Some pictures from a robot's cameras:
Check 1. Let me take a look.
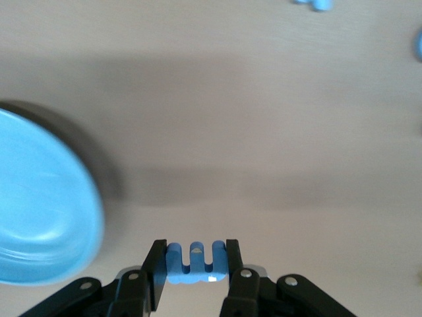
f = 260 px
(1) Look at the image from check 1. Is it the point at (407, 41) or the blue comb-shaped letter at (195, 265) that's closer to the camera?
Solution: The blue comb-shaped letter at (195, 265) is in front.
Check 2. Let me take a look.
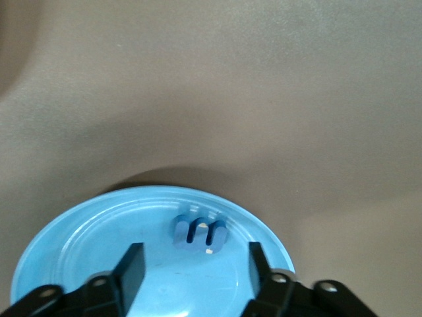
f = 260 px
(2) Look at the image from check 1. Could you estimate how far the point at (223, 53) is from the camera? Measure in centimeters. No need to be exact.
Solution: 20 cm or so.
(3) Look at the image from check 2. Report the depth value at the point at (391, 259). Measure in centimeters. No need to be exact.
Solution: Roughly 22 cm.
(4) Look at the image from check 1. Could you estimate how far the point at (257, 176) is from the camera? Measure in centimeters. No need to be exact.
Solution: 24 cm or so.
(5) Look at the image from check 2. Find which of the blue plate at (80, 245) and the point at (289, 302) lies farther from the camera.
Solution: That's the blue plate at (80, 245).
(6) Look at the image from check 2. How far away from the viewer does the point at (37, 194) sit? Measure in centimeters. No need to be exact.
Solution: Somewhere near 17 cm.
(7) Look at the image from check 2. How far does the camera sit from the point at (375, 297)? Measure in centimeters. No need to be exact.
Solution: Looks like 23 cm.
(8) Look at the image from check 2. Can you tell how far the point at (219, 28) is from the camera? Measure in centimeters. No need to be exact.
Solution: I'd estimate 15 cm.
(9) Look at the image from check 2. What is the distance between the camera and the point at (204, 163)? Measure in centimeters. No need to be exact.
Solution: I'd estimate 18 cm.
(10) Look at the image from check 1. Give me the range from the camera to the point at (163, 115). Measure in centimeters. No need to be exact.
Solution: It's about 22 cm away.
